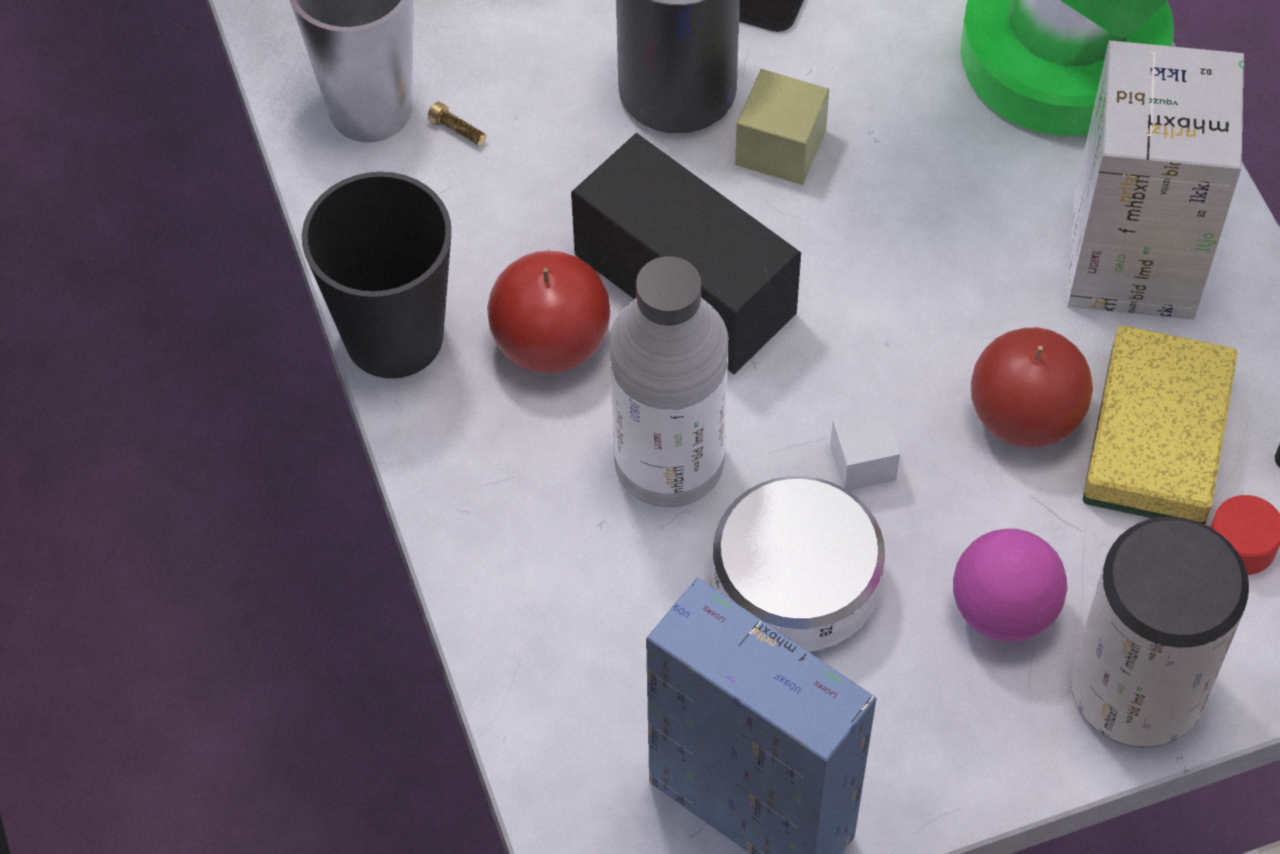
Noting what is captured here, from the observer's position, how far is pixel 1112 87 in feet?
4.42

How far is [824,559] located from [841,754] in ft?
0.62

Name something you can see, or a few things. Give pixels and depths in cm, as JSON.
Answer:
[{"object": "box", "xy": [754, 729], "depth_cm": 117.2}, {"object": "cube", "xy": [781, 126], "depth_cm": 146.0}]

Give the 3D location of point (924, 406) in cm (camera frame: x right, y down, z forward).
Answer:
(14.8, -1.1, 141.9)

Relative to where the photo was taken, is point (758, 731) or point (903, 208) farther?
point (903, 208)

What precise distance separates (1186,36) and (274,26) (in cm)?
103.1

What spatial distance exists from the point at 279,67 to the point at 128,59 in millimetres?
829

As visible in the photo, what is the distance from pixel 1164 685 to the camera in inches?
49.42

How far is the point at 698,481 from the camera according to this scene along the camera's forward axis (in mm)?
1375

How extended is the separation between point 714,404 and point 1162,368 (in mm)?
246

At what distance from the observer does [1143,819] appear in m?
1.97

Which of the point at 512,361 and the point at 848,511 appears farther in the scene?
the point at 512,361

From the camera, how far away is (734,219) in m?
1.41

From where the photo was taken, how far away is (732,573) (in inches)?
52.47

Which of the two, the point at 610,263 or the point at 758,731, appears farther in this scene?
the point at 610,263

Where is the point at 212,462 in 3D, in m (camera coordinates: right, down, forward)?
(-0.333, 0.028, 2.125)

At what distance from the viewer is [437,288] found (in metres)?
1.37

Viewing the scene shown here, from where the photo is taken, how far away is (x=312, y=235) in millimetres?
1368
